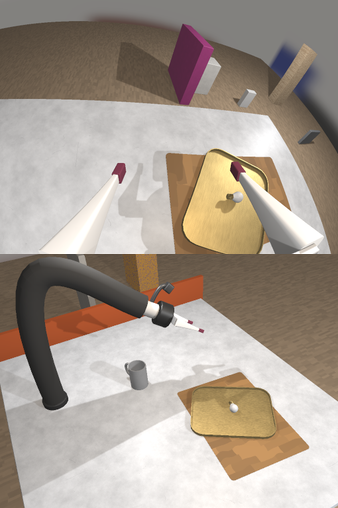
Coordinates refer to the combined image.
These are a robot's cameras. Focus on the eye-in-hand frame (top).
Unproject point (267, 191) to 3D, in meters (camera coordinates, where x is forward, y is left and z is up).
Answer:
(0.411, -0.289, -0.188)

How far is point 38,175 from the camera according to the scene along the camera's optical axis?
285mm

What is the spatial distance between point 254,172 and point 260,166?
0.05 m

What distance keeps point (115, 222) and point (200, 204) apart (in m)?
0.19

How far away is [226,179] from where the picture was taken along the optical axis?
415 mm

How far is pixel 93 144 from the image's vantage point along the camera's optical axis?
38.4 centimetres

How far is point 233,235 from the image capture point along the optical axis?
312 millimetres

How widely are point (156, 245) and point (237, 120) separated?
511 mm

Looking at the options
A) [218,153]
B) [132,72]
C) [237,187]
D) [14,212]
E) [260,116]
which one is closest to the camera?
[14,212]

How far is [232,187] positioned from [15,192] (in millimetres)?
526

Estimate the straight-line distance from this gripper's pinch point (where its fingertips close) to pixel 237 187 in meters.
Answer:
0.34

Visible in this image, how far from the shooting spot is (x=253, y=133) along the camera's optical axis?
0.59 meters

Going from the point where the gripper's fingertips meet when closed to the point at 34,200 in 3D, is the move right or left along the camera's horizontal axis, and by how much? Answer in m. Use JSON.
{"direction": "left", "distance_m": 0.289}

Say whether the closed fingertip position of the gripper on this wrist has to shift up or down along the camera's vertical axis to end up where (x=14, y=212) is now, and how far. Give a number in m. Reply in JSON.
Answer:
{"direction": "down", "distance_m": 0.138}

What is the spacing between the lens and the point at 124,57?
241.3 centimetres

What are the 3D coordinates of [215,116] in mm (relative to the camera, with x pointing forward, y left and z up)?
(587, -168, 37)

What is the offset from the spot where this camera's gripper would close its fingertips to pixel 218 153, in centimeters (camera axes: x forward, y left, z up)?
(31.7, -13.2, -3.9)

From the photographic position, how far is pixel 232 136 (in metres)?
0.54

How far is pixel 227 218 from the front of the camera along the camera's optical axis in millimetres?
340

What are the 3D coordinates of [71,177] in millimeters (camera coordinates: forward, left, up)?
(312, 213, -111)

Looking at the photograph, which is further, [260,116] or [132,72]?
[132,72]

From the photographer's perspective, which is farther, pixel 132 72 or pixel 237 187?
pixel 132 72

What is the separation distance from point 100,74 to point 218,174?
201.8 centimetres

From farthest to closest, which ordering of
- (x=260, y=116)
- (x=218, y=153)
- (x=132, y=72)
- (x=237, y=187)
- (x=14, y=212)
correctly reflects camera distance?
(x=132, y=72), (x=260, y=116), (x=218, y=153), (x=237, y=187), (x=14, y=212)

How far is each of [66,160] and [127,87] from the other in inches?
66.89

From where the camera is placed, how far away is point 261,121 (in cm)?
66.0

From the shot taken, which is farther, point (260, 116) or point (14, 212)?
point (260, 116)
